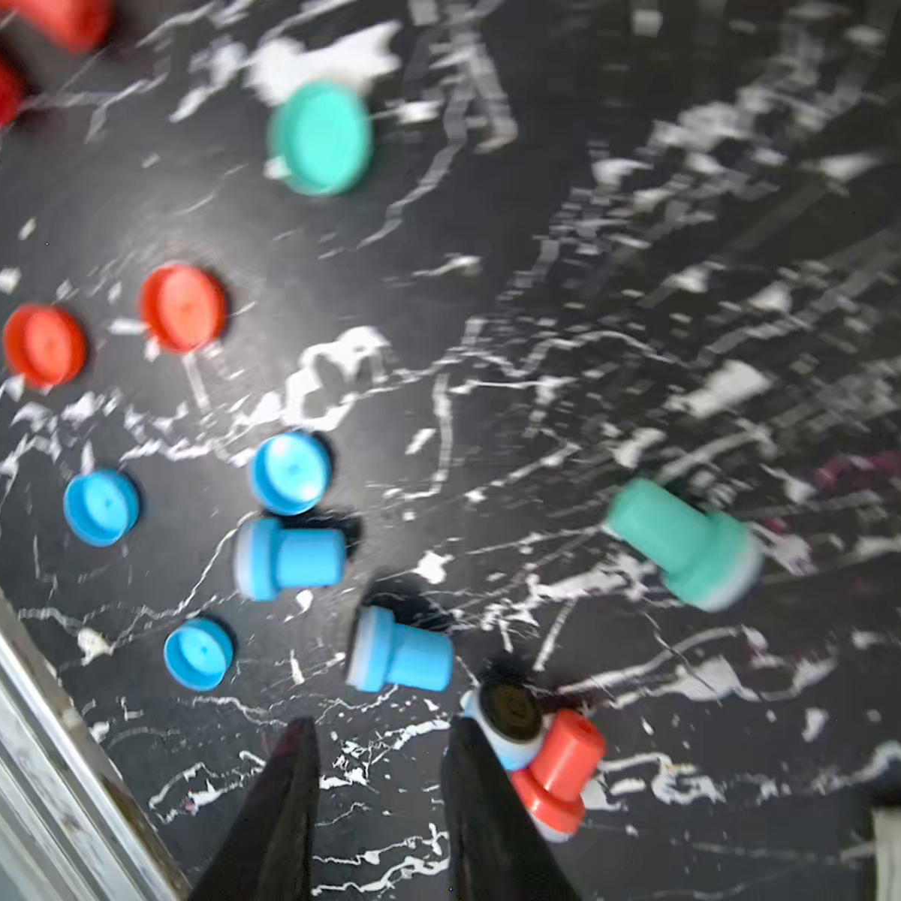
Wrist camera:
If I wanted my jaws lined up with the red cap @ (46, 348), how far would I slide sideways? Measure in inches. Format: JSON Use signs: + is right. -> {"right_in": -5}
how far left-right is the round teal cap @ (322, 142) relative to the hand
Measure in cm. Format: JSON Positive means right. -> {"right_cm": -2}
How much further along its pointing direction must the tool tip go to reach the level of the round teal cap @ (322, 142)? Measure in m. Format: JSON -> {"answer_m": 0.11}
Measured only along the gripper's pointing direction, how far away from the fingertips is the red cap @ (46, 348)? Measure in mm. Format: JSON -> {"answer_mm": 115}
